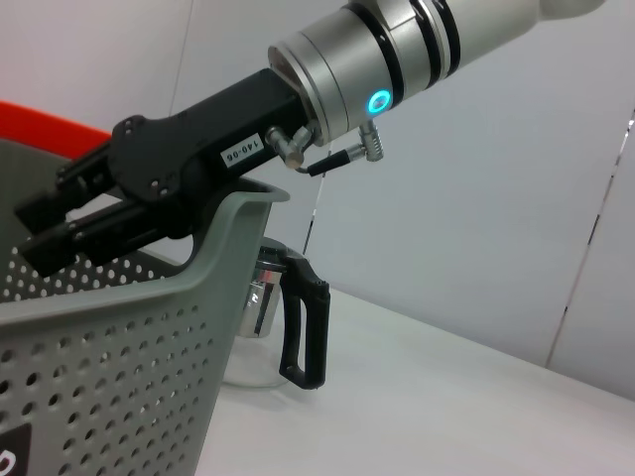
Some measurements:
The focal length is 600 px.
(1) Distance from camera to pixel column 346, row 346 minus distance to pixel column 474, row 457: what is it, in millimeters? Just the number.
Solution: 189
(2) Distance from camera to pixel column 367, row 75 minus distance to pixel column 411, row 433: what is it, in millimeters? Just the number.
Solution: -207
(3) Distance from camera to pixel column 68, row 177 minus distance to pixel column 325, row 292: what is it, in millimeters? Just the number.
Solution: -147
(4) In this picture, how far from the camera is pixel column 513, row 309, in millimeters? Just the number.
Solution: 856
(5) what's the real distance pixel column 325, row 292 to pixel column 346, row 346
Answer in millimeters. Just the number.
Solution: 226
